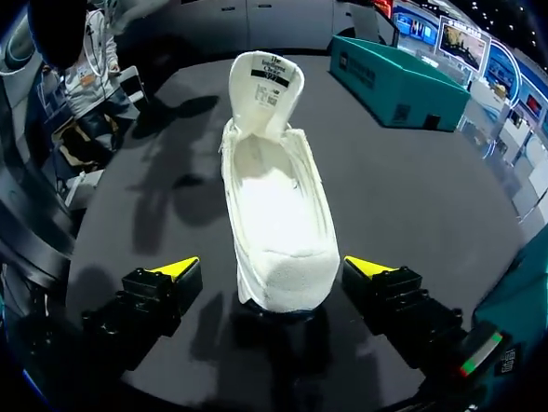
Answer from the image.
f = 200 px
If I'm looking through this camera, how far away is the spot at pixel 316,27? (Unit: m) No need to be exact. 1.63 metres
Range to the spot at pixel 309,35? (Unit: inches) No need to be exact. 68 inches
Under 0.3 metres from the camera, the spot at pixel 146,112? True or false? false
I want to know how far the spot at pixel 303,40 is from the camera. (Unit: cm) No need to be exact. 179 centimetres
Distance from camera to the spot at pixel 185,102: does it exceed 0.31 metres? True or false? true
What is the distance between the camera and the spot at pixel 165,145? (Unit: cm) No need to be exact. 33 centimetres
